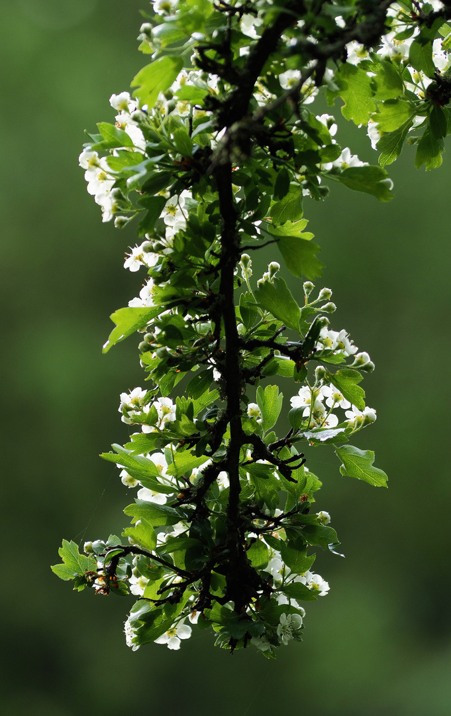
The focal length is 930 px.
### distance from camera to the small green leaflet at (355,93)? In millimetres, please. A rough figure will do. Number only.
427

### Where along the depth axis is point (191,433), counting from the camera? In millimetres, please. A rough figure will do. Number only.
440

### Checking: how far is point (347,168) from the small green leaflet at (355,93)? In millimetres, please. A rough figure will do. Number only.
41

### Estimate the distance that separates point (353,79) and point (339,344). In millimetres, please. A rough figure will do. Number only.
120

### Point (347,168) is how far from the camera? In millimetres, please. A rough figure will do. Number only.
411

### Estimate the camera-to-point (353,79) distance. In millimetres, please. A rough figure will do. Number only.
423

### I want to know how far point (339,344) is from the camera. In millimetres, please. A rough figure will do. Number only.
427

